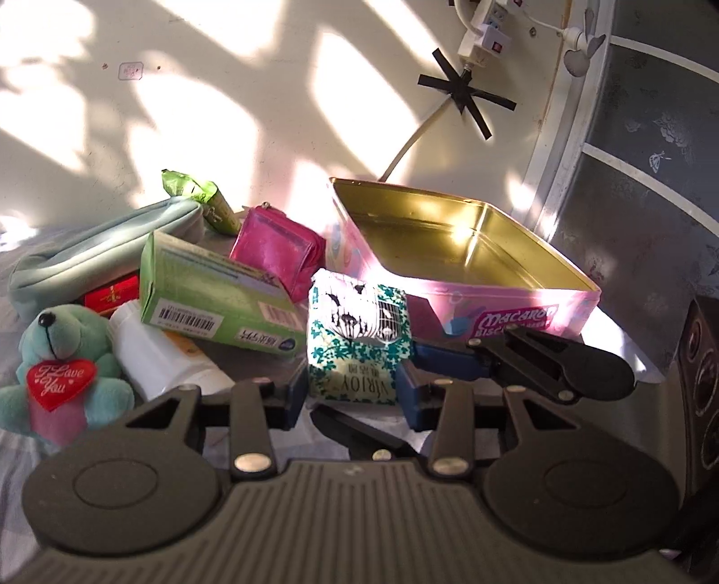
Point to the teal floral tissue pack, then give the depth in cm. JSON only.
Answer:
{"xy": [357, 341], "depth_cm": 15.1}

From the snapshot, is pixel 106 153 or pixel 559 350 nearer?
pixel 559 350

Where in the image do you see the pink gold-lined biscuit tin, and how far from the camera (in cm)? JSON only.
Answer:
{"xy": [516, 309], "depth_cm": 29.5}

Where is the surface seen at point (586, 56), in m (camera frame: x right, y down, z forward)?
(0.379, -0.375, 0.341)

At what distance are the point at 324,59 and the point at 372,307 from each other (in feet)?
1.307

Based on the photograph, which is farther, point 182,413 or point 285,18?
point 285,18

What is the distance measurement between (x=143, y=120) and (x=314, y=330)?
1.318 feet

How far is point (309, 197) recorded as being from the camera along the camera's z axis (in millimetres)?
509

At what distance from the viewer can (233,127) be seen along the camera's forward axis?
0.400 metres

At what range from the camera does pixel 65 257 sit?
0.240 meters

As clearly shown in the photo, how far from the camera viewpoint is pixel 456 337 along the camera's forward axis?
0.298 m

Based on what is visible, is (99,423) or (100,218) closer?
(99,423)

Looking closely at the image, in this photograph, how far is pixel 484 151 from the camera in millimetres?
578

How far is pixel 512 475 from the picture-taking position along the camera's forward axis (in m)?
0.053

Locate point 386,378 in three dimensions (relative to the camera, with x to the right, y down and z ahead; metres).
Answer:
(0.015, 0.040, 0.146)

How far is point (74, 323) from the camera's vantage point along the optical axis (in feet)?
0.495

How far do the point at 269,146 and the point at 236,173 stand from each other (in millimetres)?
61

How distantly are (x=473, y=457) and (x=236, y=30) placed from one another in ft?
1.577

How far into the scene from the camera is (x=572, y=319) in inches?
13.14
